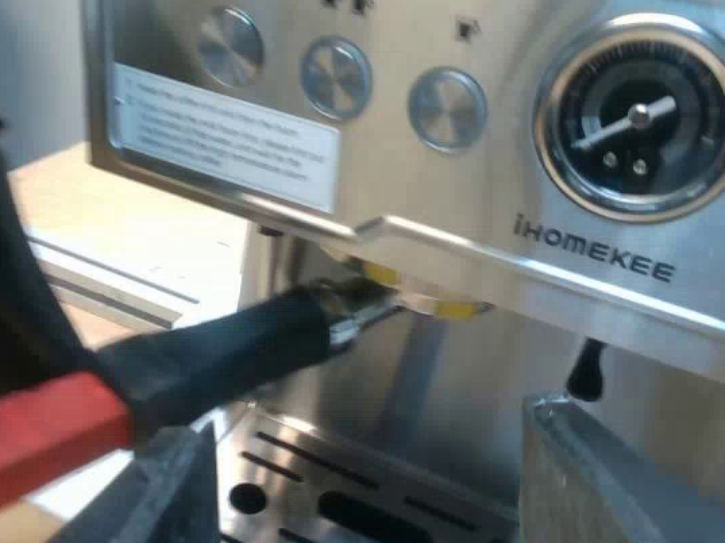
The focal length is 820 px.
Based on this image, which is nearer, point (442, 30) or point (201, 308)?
point (442, 30)

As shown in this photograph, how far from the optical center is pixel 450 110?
8.03 inches

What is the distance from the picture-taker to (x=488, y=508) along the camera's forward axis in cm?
39.0

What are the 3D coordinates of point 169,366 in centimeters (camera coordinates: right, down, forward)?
(-5.7, 2.8, 24.3)

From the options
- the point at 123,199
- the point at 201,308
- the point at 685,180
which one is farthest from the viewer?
the point at 123,199

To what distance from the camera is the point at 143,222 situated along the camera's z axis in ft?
2.252

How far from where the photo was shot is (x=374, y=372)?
38.8 cm

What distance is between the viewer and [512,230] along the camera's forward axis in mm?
212

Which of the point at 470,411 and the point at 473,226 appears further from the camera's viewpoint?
the point at 470,411

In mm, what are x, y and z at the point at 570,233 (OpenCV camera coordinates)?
(52, -10, 206)

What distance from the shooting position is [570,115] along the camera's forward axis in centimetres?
19.5

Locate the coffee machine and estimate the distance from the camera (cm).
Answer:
(612,269), 20.6 cm

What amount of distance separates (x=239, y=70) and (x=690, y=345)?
0.443ft

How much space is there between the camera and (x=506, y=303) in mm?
221

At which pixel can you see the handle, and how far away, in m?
(220,350), 0.255 m

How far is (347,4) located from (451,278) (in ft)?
0.248

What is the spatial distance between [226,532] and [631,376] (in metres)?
0.183

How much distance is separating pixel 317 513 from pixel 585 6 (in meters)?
0.262

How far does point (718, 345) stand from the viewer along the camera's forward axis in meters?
0.203
